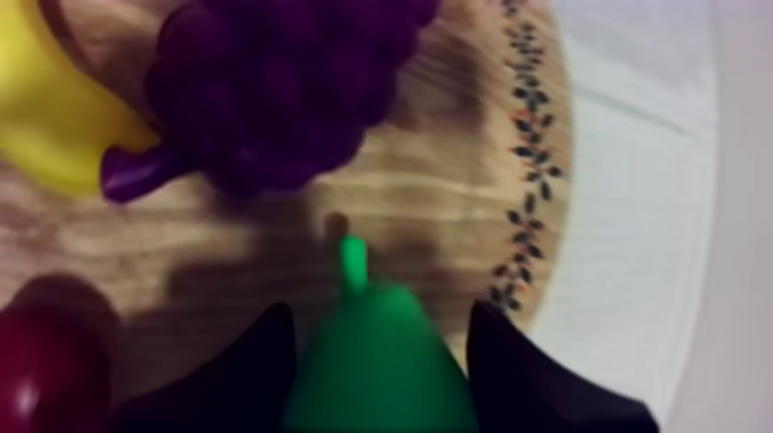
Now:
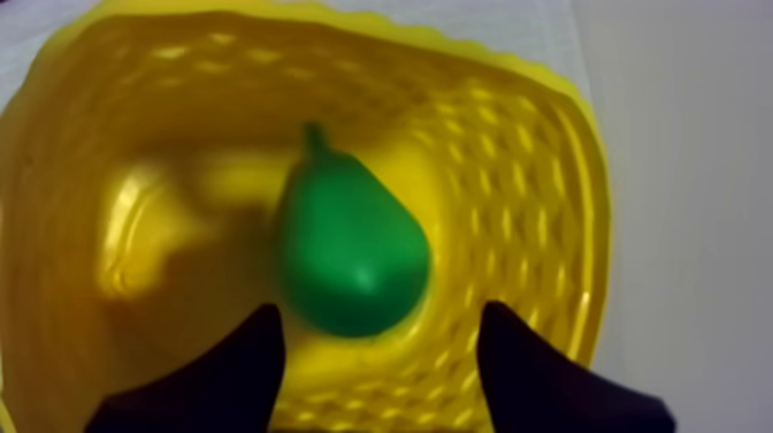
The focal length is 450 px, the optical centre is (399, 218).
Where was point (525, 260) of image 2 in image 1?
out of view
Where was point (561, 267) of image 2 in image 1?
out of view
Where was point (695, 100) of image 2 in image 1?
out of view
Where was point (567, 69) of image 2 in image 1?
out of view
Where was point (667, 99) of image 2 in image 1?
out of view
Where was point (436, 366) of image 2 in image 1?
out of view
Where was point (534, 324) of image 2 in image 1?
out of view
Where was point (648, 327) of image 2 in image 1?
out of view
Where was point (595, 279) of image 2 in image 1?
out of view
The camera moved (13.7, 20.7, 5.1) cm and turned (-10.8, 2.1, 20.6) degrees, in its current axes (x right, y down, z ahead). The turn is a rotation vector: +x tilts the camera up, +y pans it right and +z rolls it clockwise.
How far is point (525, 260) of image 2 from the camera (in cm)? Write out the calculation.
In image 1: out of view, so can't triangulate
Depth by eye ≈ 20.7 cm
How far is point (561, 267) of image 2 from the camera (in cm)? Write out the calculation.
In image 1: out of view, so can't triangulate
Depth by eye ≈ 18.9 cm
